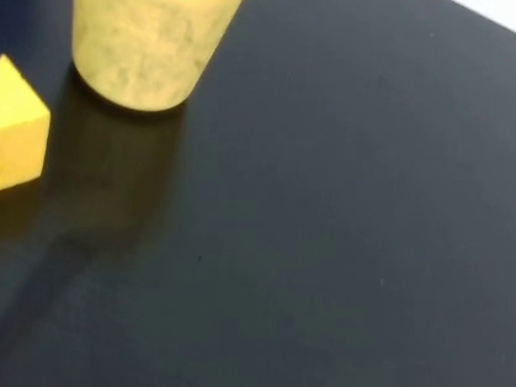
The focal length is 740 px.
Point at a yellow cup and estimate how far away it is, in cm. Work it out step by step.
Location: (154, 25)
Edge pixels: (72, 37), (222, 37)
Apparent size = 222 - 72 = 150 px
True size ≈ 7.1 cm
Depth = focal length × true size / apparent size = 740 × 7.1 / 150 = 35.0 cm
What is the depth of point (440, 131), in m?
0.450
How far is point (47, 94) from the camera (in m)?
0.345
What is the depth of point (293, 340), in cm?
30.8
